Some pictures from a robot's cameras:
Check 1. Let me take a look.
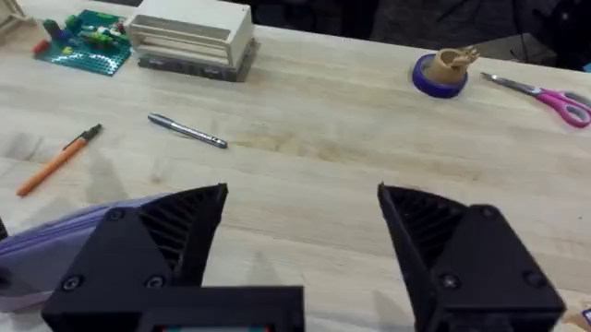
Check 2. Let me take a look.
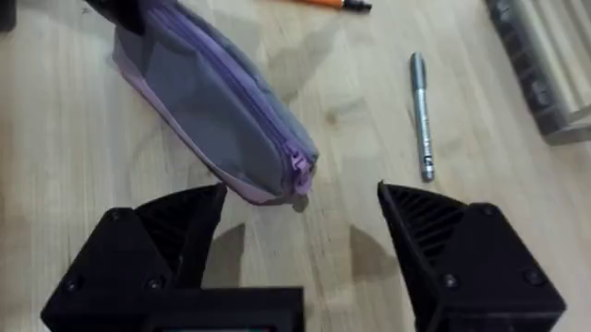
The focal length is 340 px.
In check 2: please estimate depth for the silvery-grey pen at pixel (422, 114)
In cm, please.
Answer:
approx. 35.0 centimeters
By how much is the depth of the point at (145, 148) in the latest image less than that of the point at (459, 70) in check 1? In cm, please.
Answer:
25.2 centimeters
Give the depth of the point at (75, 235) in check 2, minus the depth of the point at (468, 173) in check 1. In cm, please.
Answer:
-23.4 centimeters
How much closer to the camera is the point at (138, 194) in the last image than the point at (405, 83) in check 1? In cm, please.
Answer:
32.5 centimeters
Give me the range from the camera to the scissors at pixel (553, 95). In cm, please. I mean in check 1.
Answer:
approx. 60.9 centimeters
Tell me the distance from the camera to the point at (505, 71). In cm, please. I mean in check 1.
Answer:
approx. 65.7 centimeters
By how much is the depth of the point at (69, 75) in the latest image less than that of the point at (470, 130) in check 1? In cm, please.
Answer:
23.9 centimeters
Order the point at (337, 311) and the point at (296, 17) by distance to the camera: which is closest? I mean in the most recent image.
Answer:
the point at (337, 311)
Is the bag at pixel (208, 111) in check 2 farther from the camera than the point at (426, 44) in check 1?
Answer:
no
